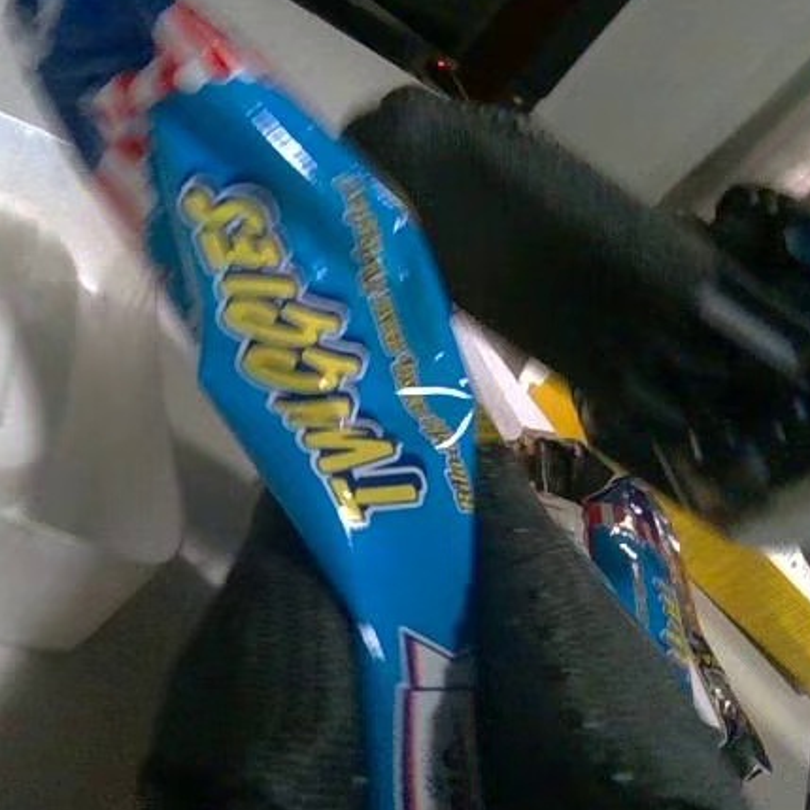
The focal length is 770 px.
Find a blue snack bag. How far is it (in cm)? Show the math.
Position in the image: (299, 272)
Edges: (240, 439), (456, 349)
Apparent size = √((456 - 240)² + (439 - 349)²) = 234 px
Real size ≈ 2.3 cm
Depth = focal length · real size / apparent size = 770 · 2.3 / 234 = 7.6 cm
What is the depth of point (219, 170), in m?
0.078
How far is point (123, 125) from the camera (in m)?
0.084
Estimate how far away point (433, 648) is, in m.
0.062
